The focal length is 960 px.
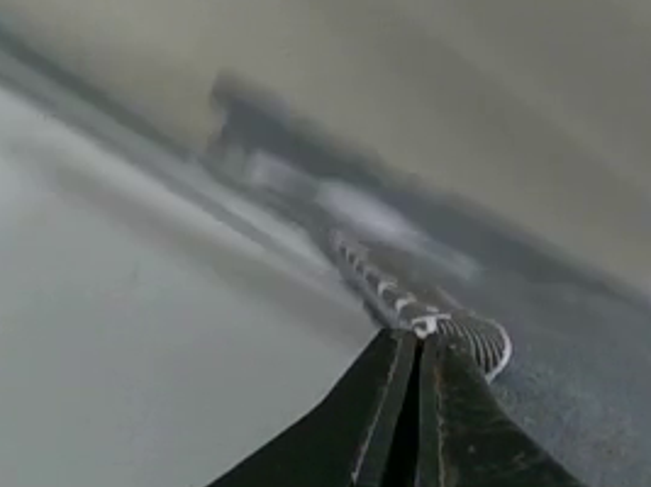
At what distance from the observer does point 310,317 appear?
0.63m

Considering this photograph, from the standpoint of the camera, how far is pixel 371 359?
129 millimetres

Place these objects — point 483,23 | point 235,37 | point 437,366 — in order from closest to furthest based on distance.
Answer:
1. point 437,366
2. point 483,23
3. point 235,37

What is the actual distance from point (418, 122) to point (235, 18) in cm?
12.0

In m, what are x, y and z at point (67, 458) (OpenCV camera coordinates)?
(-0.130, 0.110, 0.505)

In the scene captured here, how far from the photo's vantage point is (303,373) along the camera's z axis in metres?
0.61

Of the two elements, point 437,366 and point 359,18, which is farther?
point 359,18

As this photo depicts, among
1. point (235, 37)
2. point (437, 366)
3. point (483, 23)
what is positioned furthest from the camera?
point (235, 37)

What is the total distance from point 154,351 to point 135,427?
4.7 centimetres

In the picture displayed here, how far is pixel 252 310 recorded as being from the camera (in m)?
0.61

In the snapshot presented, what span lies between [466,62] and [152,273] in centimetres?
22.1

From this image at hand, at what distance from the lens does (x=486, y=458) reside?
91 mm

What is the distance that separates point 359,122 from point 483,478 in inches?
19.82

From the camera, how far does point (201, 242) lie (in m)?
0.61

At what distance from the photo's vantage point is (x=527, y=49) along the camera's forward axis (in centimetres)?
50.0

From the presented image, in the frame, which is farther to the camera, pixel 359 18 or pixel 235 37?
pixel 235 37

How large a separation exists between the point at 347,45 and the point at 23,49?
0.658ft

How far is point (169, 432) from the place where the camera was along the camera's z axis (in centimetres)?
54.0

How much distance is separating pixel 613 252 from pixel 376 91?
19.3 centimetres

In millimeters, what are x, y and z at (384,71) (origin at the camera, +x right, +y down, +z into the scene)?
(34, -97, 542)

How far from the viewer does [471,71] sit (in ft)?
1.72

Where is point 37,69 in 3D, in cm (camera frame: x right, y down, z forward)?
(-16.9, -10.4, 59.4)

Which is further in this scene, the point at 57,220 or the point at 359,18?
the point at 57,220
